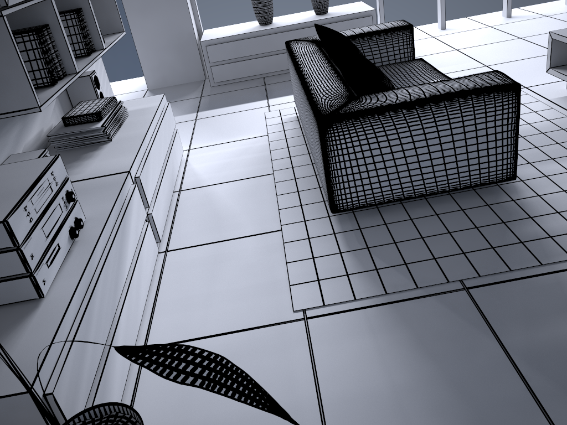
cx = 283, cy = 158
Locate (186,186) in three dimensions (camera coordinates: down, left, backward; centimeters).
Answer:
(17, 58, -292)

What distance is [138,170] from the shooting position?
2.26 metres

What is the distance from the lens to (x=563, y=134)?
8.96ft

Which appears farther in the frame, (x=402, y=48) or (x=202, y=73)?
(x=202, y=73)

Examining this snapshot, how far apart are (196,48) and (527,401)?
4244mm

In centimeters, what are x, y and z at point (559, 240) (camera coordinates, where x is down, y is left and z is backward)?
(33, -110, -195)

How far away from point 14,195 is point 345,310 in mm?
1176

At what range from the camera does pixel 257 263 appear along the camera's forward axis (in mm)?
2141

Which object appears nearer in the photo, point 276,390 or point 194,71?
point 276,390

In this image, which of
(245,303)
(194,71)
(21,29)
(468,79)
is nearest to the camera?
(245,303)

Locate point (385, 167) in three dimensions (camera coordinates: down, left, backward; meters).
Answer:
(0.04, -0.45, -2.18)

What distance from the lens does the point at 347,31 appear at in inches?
137

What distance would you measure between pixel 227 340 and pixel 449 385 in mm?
763

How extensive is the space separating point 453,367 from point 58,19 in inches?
88.8

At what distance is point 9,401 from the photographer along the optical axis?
113 cm

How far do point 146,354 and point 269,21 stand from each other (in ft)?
14.1

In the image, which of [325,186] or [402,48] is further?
[402,48]

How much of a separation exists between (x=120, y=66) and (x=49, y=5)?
1415cm

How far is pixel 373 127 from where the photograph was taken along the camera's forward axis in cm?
210

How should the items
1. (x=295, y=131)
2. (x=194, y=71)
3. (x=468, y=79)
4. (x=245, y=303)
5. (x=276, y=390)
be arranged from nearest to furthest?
(x=276, y=390) < (x=245, y=303) < (x=468, y=79) < (x=295, y=131) < (x=194, y=71)

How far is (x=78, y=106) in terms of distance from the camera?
8.65 ft

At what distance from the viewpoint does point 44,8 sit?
234cm

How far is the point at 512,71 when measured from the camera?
12.4ft
